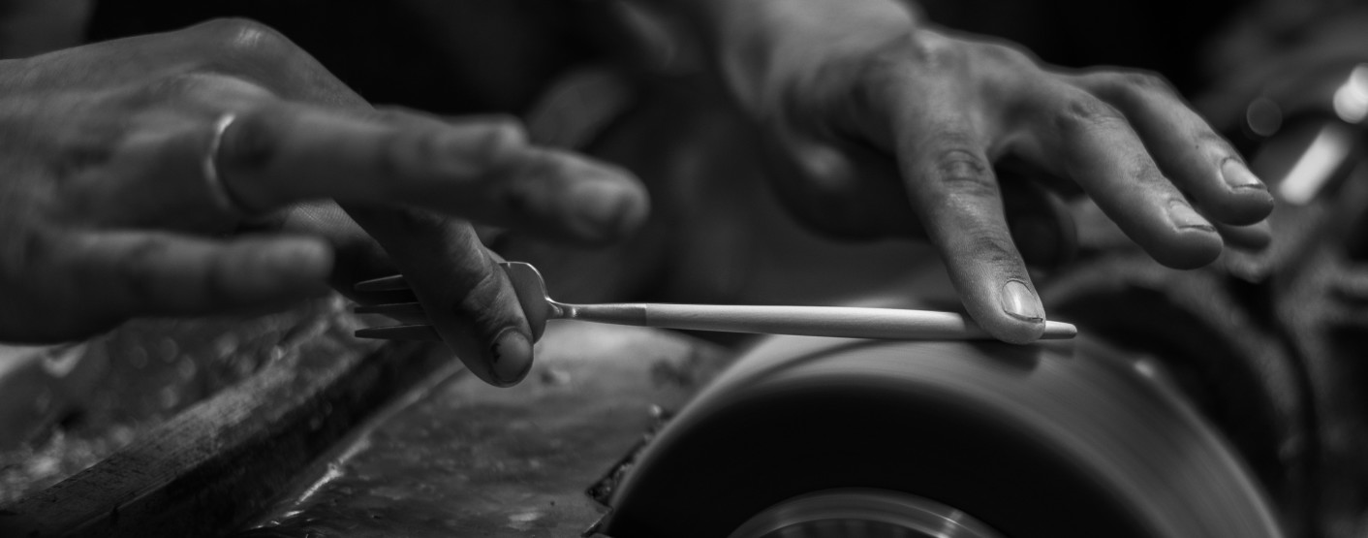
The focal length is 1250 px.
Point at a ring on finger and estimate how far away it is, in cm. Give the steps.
Location: (213, 173)
Edge pixels: (215, 119), (226, 212)
Apparent size = √((226 − 215)² + (212 − 119)²) = 94 px
Physical size ≈ 2.1 cm
Depth = focal length × physical size ÷ apparent size = 1250 × 2.1 ÷ 94 = 27.9 cm
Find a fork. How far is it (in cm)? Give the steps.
Location: (694, 316)
Edge pixels: (360, 305), (1076, 332)
Apparent size = √((1076 − 360)² + (332 − 305)²) = 717 px
Physical size ≈ 20.7 cm
Depth = focal length × physical size ÷ apparent size = 1250 × 20.7 ÷ 717 = 36.1 cm
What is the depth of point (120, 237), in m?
0.280
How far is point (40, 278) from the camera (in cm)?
28.4
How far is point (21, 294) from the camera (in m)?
0.288
